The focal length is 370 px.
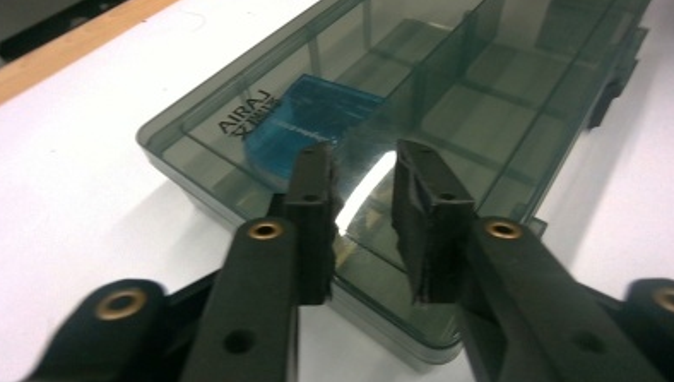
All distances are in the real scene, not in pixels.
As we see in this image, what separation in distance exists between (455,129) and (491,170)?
0.030m

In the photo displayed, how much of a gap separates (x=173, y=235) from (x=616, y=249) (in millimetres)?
184

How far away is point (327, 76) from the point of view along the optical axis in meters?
0.214

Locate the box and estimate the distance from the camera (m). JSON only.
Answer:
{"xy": [508, 88], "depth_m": 0.202}

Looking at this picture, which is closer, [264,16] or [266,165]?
[266,165]

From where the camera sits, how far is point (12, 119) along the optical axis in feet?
0.768

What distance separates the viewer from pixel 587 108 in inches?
5.39

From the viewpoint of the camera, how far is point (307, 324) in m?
0.137

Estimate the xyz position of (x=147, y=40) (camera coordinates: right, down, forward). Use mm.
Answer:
(-142, -113, 277)

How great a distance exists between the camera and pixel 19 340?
5.71 inches

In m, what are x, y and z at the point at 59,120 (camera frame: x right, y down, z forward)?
(-0.172, -0.043, 0.228)

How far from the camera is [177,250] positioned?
163 millimetres

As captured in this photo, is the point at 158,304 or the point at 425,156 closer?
the point at 158,304

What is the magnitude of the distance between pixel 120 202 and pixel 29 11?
5.121 feet

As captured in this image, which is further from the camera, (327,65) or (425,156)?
(327,65)

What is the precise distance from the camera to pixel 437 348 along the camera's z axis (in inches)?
3.27

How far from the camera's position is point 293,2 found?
291mm

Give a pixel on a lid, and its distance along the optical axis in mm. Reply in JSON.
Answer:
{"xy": [365, 161], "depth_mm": 166}

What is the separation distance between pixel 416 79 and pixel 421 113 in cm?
2.7
